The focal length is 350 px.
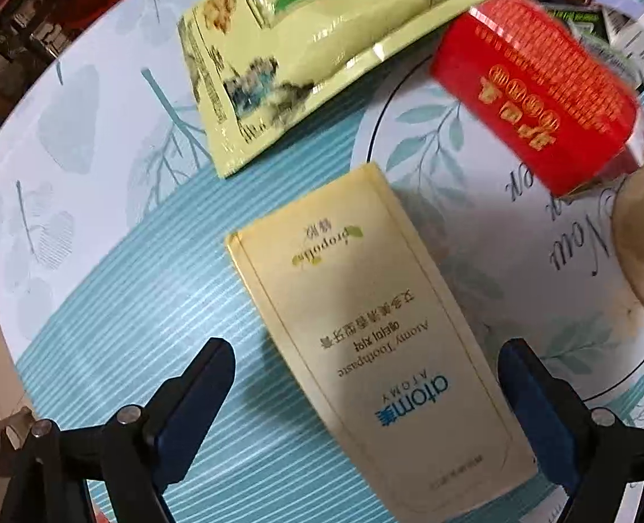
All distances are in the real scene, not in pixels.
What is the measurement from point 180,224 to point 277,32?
92 mm

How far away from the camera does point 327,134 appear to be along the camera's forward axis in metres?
0.14

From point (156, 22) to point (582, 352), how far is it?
0.979 ft

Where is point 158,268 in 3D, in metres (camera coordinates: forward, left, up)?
(0.147, 0.074, -0.004)

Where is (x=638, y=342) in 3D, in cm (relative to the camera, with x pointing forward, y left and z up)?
(11.9, -15.6, -4.4)

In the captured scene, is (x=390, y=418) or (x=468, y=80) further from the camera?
(x=468, y=80)

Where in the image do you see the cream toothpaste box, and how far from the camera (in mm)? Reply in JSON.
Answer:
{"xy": [375, 330], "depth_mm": 92}

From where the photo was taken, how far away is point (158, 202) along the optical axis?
15.0 centimetres

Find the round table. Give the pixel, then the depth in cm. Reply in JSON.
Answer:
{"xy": [79, 136], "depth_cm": 16.1}

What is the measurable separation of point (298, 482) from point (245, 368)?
56mm

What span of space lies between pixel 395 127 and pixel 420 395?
0.11 m

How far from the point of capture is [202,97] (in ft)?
0.49

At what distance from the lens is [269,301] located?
0.09 m

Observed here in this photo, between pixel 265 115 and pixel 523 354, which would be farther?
pixel 265 115

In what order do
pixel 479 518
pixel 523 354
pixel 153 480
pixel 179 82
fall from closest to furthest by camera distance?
pixel 153 480 < pixel 523 354 < pixel 479 518 < pixel 179 82

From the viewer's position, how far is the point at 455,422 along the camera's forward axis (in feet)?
0.29

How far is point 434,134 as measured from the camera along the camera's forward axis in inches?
5.51

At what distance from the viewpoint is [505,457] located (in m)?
0.09

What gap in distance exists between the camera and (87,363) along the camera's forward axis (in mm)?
147
